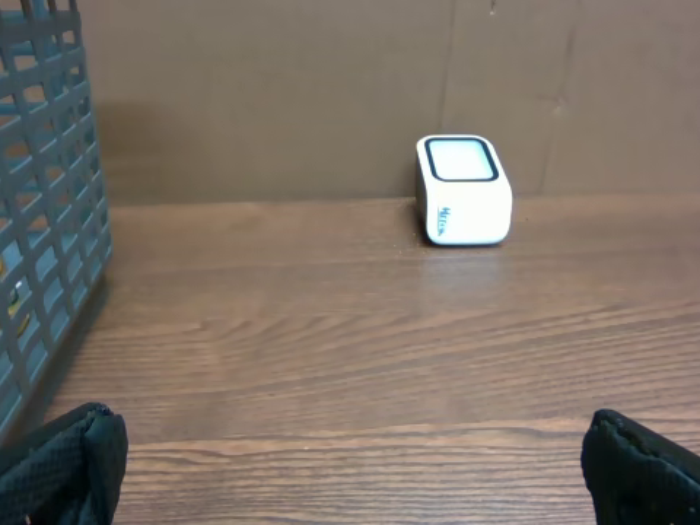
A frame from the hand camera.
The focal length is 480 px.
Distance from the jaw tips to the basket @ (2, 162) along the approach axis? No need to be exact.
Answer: about 17cm
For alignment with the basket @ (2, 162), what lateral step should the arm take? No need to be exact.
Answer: 18cm to the left
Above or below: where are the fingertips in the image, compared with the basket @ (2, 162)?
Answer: below
